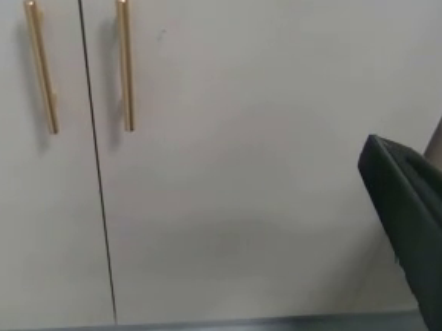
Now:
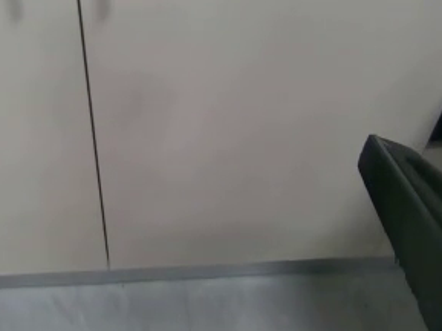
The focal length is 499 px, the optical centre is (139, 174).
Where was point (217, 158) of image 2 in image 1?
[209, 243]
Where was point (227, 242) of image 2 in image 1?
[218, 305]
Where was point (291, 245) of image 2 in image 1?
[274, 306]
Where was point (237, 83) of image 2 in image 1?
[225, 191]
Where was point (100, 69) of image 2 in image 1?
[111, 184]
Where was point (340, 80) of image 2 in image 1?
[311, 187]
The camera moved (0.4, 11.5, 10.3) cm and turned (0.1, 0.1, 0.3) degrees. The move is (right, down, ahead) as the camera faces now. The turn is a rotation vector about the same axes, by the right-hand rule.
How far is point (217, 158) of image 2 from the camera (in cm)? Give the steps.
Match in image 1: (209, 243)
Lens distortion: small
Corrected for the turn = (209, 243) rotated by (-0.1, -0.1, -0.3) degrees = (208, 244)
Shift in y = 244 - 158 = 86 px
Pixels from centre = 244 - 174 = 70 px
Depth = (focal length * move down - pixels from centre * move ahead) / shift = (499 * 11.5 - 70 * 10.3) / 86 = (5738.5 - 721) / 86 = 5017.5 / 86 = 58.3 cm
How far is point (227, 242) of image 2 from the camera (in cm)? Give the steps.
Match in image 1: (218, 305)
Lens distortion: small
Corrected for the turn = (218, 305) rotated by (-0.1, -0.1, -0.3) degrees = (218, 305)
Shift in y = 305 - 242 = 63 px
Pixels from centre = 305 - 174 = 131 px
Depth = (focal length * move down - pixels from centre * move ahead) / shift = (499 * 11.5 - 131 * 10.3) / 63 = (5738.5 - 1349.3) / 63 = 4389.2 / 63 = 69.7 cm
